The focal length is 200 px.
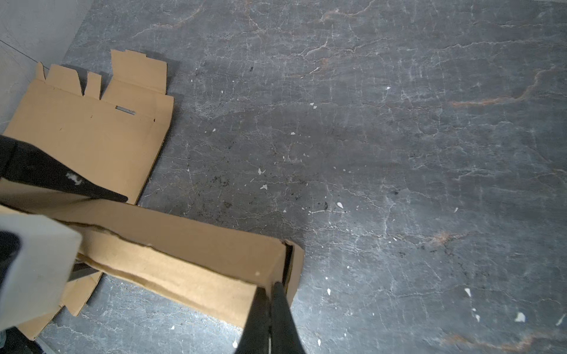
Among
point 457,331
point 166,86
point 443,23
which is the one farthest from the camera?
point 166,86

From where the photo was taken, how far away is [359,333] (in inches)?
9.36

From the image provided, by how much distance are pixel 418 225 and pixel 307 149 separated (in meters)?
0.168

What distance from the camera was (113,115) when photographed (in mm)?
408

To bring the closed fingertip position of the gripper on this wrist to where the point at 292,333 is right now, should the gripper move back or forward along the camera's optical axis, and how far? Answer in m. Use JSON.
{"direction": "back", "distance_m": 0.032}

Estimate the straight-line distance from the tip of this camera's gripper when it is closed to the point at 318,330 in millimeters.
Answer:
209

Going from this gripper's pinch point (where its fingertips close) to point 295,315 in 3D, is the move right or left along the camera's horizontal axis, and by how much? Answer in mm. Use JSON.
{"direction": "right", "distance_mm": 33}

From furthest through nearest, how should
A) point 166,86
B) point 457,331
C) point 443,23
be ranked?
point 166,86, point 443,23, point 457,331

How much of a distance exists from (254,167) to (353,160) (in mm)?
148

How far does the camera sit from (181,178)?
340 millimetres

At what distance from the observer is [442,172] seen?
25.3 centimetres

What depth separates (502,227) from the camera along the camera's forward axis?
9.01 inches

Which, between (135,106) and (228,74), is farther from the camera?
(135,106)

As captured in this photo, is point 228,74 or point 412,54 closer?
point 412,54

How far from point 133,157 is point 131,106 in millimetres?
106

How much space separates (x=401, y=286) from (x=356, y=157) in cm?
15.8

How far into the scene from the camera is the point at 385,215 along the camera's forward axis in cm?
25.8

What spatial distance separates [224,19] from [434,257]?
0.501 meters

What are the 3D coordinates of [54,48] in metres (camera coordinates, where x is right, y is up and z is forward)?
(-0.565, 0.319, 0.521)

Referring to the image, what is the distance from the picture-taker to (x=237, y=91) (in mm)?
350

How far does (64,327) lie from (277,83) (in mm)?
523

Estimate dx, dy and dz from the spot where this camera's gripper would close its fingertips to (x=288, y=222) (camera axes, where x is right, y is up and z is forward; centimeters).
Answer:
(2.6, -0.9, 18.9)

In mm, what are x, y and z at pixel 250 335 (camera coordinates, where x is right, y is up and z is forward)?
(-6, -46, 62)

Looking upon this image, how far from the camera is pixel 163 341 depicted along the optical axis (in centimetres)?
28.8

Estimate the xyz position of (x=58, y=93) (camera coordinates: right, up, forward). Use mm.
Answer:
(-493, 185, 463)

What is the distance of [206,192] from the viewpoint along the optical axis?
1.060 ft
